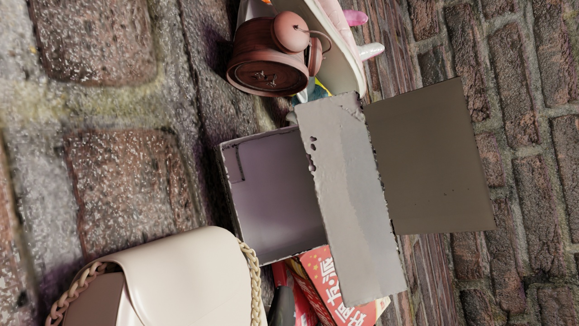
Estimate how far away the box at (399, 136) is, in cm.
49.5
